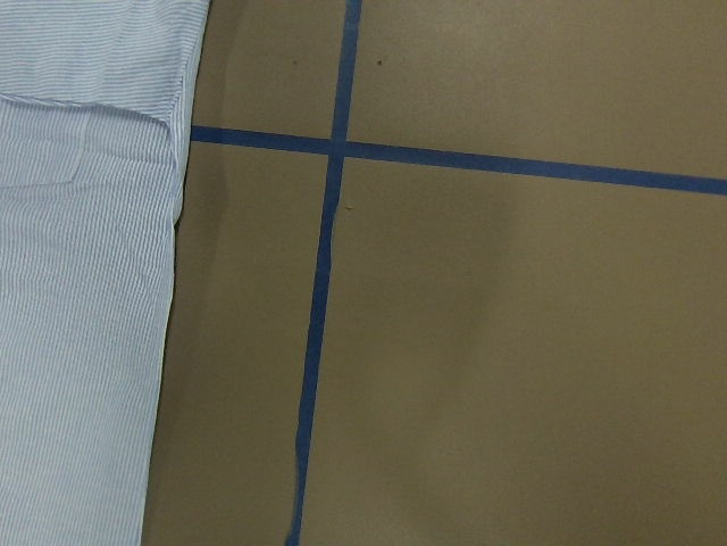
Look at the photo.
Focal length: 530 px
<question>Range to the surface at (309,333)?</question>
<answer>33.7 cm</answer>
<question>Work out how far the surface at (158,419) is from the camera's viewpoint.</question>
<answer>33.8 cm</answer>
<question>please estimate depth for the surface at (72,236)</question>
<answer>33.6 cm</answer>
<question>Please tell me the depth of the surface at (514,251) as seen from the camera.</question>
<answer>33.5 cm</answer>
